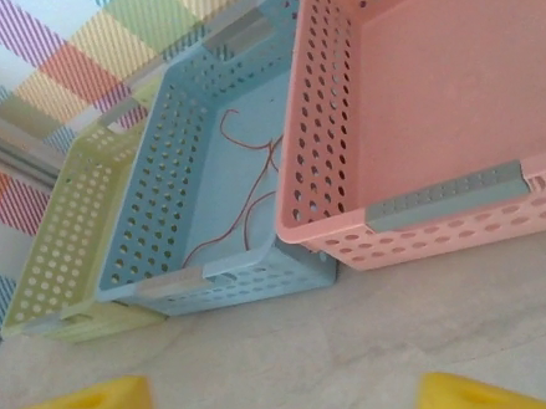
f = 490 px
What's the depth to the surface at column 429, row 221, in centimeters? 26.8 centimeters
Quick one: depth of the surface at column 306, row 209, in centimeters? 32.7 centimeters
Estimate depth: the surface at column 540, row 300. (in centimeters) 26.2 centimeters
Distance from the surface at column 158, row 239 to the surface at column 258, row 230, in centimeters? 10.9 centimeters
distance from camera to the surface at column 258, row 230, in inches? 17.6 inches
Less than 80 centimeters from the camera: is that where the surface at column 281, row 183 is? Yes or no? Yes
